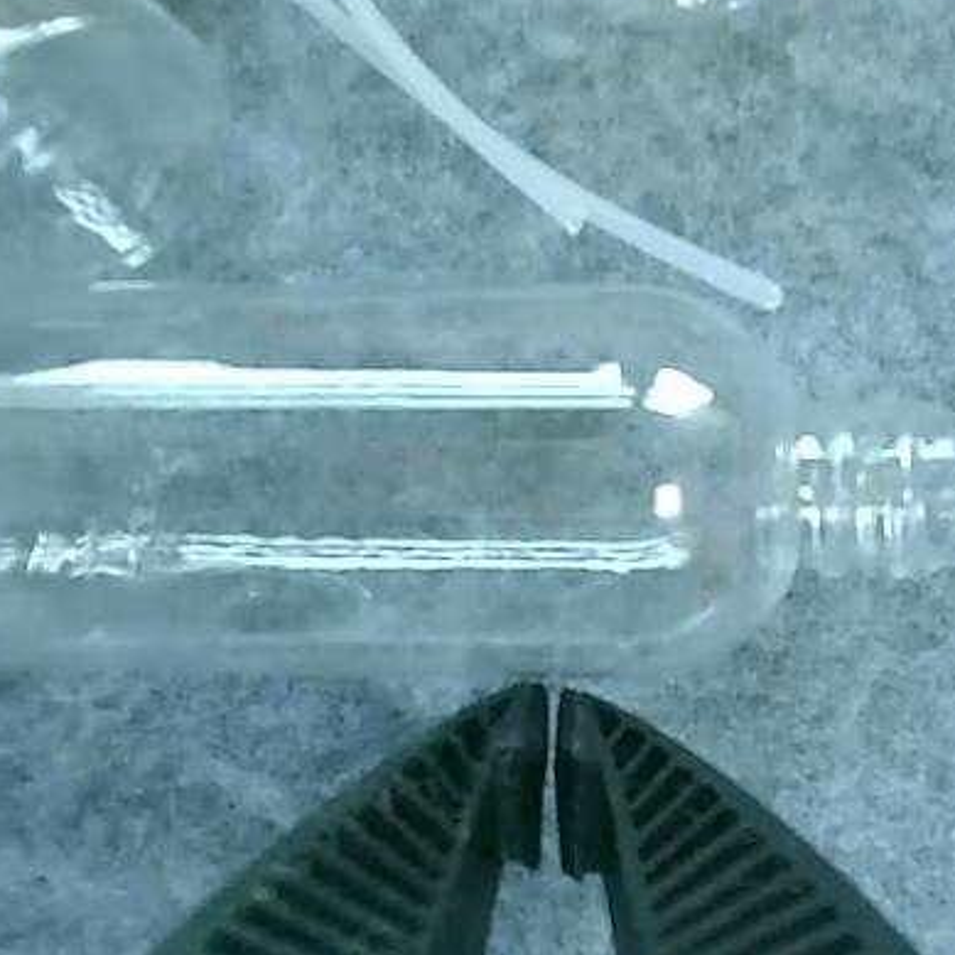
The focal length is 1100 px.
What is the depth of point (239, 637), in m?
0.14
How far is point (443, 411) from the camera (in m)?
0.14
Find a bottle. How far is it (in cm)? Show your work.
Position in the image: (111, 475)
Edge pixels: (384, 670), (386, 297)
Size in pixels = √((386 − 384)² + (670 − 297)²) = 373 px
Real size ≈ 4.7 cm
Depth = focal length × real size ÷ size in pixels = 1100 × 4.7 ÷ 373 = 13.9 cm
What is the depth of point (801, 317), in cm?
14.0
